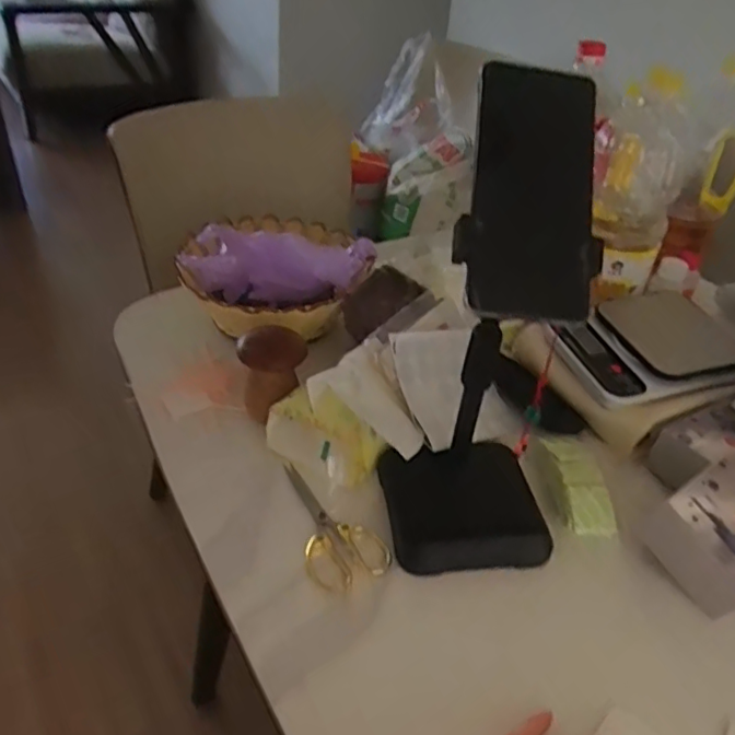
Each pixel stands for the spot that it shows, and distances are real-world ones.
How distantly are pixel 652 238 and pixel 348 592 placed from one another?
0.504m

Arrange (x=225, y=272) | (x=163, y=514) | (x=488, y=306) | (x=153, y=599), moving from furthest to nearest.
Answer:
(x=153, y=599), (x=163, y=514), (x=225, y=272), (x=488, y=306)

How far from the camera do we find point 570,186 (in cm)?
40.6

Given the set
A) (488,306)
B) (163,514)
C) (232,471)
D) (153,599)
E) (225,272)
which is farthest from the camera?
(153,599)

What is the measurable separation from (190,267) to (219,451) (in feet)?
0.669

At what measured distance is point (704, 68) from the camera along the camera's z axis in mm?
950

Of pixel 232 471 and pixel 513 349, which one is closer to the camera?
pixel 232 471

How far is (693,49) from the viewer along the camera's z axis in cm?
93.1

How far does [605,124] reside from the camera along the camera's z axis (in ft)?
2.245

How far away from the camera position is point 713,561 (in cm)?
47.4

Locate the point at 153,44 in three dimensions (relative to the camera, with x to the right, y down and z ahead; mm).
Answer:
(-672, -1016, 2094)

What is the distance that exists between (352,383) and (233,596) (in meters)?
0.188

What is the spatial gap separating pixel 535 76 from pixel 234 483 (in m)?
0.392

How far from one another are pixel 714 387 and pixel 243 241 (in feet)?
1.610

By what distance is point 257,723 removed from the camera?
128.0 centimetres

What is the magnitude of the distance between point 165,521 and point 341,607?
1.176 metres

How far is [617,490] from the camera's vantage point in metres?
0.544

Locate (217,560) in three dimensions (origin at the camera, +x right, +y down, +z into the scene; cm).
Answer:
(-11.4, 14.7, 50.7)

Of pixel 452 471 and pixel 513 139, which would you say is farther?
pixel 452 471

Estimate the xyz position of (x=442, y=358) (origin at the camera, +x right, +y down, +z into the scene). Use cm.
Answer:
(6.9, -0.9, 61.7)

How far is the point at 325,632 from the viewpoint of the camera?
1.508ft

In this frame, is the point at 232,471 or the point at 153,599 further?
the point at 153,599

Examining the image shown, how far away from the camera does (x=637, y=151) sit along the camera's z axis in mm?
719
